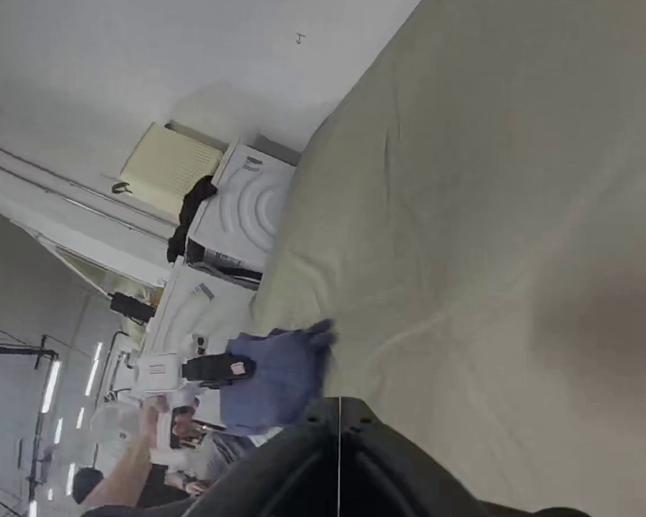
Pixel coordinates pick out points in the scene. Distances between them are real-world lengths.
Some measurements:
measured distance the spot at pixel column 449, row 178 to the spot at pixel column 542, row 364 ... 0.206 meters
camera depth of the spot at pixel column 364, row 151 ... 0.599 meters
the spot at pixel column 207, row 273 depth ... 1.248 meters
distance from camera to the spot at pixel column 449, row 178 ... 0.302 meters
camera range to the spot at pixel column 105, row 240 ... 1.883 meters
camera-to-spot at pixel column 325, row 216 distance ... 0.670 meters
